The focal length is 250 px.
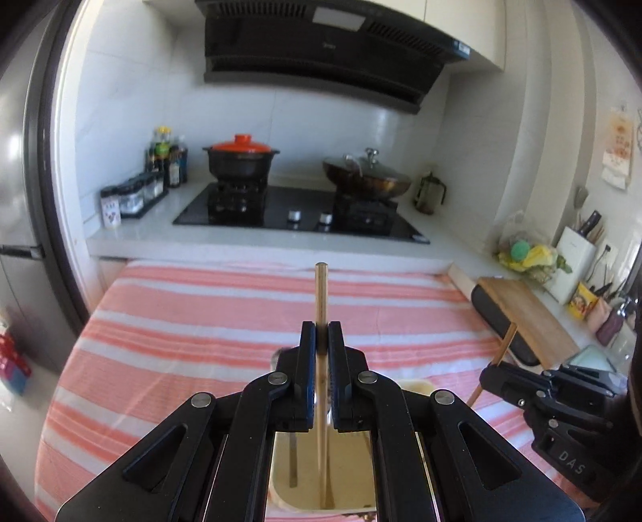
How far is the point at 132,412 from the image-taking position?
0.709ft

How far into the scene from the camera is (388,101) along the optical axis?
0.824 m

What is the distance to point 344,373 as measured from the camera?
75 mm

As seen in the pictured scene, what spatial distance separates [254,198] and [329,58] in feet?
1.938

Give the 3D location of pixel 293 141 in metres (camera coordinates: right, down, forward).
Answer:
(-0.104, -0.523, 0.954)

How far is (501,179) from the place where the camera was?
66.5 centimetres

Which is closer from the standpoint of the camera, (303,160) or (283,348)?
(283,348)

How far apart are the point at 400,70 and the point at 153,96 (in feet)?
3.110

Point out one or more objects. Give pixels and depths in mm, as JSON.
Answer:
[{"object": "wooden chopstick", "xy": [321, 297], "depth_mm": 135}, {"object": "desk", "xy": [200, 321], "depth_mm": 391}]

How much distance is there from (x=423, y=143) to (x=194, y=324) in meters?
1.181

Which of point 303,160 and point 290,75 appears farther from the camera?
point 303,160

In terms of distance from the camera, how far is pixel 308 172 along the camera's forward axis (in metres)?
1.033

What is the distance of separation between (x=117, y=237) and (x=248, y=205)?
0.403 metres

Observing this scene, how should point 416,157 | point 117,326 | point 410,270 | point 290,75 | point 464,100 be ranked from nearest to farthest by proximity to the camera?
point 117,326
point 410,270
point 290,75
point 464,100
point 416,157

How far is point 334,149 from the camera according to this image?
39.18 inches

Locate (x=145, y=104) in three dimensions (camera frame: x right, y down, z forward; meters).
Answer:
(-0.626, -0.583, 0.584)

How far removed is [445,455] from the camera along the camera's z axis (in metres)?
0.041

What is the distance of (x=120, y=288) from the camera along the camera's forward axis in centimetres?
40.2
